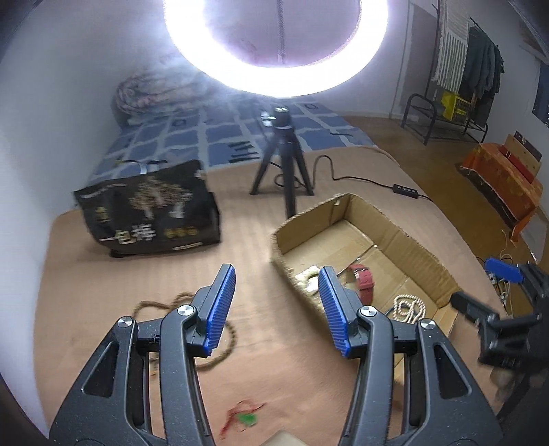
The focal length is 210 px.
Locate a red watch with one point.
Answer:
[364, 278]

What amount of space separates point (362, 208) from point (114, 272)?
44.9 centimetres

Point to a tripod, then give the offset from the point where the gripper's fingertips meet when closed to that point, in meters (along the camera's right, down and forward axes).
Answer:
(285, 165), offset (0.015, -0.111, 0.177)

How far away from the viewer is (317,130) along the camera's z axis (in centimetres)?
67.3

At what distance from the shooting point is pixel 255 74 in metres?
0.21

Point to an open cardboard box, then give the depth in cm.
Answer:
[405, 237], 27.7 cm

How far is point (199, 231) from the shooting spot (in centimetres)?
30.6

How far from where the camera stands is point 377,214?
0.31 m

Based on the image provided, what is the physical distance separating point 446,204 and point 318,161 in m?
0.96

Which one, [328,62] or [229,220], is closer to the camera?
[328,62]

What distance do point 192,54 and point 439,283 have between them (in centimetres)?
44.4

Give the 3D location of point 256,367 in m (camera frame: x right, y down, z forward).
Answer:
(-0.022, 0.185, 0.211)

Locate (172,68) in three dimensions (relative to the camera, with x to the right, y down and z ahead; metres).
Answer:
(-0.457, -0.659, 0.687)

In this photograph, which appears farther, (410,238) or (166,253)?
(166,253)

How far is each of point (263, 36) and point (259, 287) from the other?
33.3 centimetres

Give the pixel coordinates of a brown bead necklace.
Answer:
(178, 302)

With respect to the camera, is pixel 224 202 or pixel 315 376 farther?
pixel 224 202

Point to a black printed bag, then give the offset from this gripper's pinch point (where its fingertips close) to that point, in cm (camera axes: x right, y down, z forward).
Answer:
[148, 209], offset (-18.8, -4.5, 14.3)

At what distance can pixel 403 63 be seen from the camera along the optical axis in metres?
1.33

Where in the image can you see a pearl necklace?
(408,307)

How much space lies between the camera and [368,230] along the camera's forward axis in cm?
33.4

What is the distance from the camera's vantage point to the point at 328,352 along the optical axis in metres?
0.22

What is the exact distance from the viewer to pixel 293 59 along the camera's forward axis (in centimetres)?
20.4
